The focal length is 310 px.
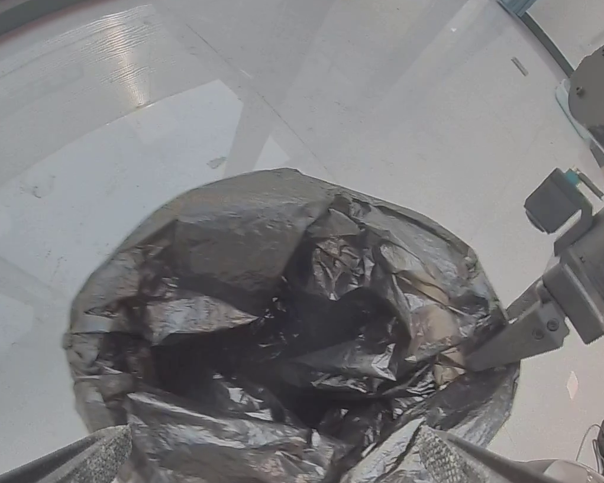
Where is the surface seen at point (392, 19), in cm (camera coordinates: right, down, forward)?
(30.0, -71.0, 87.5)

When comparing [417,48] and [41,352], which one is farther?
[417,48]

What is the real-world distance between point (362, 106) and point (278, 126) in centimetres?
21.9

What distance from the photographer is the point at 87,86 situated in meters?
0.41

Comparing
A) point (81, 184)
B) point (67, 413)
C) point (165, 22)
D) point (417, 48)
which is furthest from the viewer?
point (417, 48)

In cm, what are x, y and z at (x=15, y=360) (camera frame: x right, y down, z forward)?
(-34.7, 13.6, 25.9)

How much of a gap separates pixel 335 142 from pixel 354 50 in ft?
1.08

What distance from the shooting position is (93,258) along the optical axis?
342mm

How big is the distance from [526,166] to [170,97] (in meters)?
1.05

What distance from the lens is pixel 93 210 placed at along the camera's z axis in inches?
14.21

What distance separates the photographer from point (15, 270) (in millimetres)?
293

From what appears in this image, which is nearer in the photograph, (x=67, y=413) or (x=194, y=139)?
(x=67, y=413)

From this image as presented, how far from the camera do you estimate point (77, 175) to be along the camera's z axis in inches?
14.40

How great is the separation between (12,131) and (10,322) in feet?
0.97

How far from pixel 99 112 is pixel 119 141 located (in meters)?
0.07

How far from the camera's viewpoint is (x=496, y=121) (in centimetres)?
90.9

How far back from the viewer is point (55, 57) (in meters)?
0.41

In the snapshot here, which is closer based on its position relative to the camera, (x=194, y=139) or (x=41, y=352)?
(x=41, y=352)

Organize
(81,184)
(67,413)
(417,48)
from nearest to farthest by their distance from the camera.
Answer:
(67,413), (81,184), (417,48)

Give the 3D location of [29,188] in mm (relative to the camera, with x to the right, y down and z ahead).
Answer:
(-374, -88, 332)

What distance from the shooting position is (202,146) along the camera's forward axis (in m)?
0.46

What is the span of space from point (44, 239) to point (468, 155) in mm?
902

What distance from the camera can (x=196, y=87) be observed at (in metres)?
0.49
